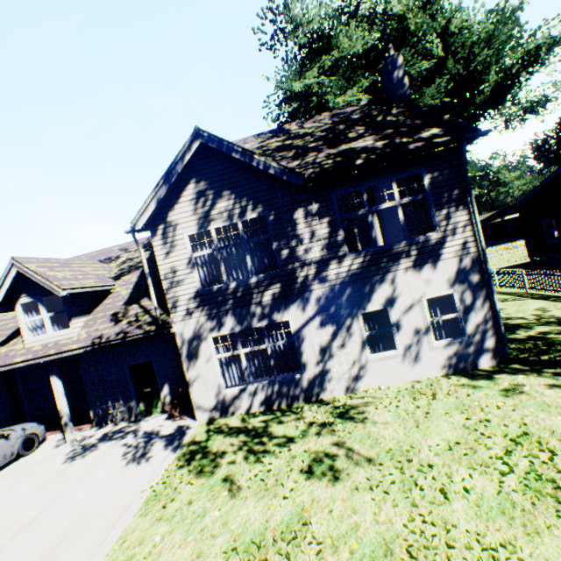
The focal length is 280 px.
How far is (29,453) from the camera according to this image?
10.3m

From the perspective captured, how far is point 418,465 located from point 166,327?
7821mm

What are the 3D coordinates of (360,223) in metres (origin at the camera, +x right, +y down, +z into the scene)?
(5.23, -3.74, 18.28)

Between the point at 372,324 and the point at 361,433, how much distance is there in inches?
138

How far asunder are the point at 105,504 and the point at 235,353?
15.6ft

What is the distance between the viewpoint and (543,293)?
1493 cm

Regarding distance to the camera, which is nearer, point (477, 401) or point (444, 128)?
point (477, 401)

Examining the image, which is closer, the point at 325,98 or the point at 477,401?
the point at 477,401

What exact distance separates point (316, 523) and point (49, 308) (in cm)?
1144

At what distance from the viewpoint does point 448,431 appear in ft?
20.4

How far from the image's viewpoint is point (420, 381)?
8594mm

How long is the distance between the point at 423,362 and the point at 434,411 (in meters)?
2.01

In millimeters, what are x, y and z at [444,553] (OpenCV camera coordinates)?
(2256, 3747, 3850)

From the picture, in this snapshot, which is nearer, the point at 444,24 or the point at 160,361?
the point at 160,361

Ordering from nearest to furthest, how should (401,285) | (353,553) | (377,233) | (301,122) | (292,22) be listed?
(353,553) < (401,285) < (301,122) < (377,233) < (292,22)

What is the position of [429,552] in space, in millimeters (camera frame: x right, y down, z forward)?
(2070, 3792, 3908)

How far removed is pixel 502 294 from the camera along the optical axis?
1659cm

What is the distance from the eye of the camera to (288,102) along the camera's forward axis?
30594mm

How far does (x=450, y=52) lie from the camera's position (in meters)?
32.0

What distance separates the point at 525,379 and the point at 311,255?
6684 mm

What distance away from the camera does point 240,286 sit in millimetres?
9289

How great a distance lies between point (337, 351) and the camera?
9.07 m

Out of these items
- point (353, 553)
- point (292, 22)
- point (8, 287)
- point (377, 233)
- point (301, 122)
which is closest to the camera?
point (353, 553)
